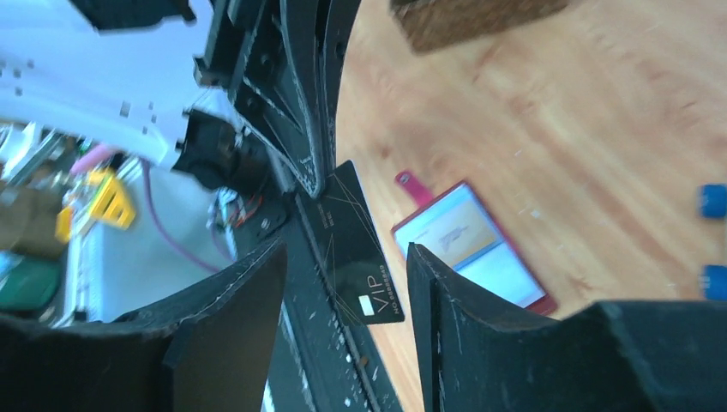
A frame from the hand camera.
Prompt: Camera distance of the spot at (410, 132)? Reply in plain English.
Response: 0.466 m from the camera.

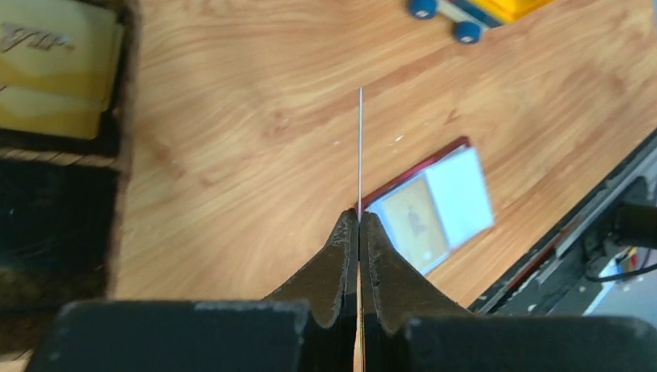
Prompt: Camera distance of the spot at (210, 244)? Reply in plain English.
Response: 0.336 m from the camera.

